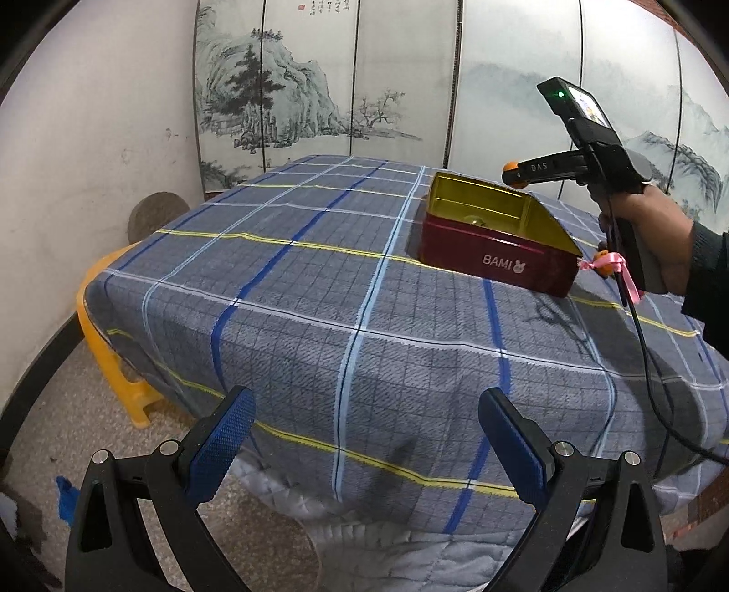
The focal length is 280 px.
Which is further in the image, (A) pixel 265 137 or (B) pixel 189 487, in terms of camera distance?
(A) pixel 265 137

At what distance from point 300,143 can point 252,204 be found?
1.082 m

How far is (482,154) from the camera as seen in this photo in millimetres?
891

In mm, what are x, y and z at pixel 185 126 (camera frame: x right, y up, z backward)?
(-1118, 1128, -1194)

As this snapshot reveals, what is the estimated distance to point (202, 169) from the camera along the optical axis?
1.425 metres

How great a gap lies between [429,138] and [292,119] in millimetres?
712

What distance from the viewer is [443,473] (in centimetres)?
17.2

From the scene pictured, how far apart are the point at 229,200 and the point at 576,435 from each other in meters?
0.554

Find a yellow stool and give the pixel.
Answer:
(109, 355)

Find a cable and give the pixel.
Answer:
(649, 387)

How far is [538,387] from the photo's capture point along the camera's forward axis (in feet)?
0.521

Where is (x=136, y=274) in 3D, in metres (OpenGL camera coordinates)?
(-0.261, 0.038, -0.239)

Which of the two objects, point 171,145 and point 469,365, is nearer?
point 469,365

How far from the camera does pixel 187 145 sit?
1.266 metres

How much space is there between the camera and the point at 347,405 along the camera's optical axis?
17.4 centimetres

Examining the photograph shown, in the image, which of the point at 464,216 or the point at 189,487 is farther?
the point at 464,216

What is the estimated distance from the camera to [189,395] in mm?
256

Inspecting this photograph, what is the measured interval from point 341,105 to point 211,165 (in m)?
0.921

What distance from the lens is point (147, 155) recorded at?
1.036 metres

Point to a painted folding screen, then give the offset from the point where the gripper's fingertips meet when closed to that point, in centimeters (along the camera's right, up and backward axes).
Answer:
[410, 77], offset (17.8, 95.6, -69.6)
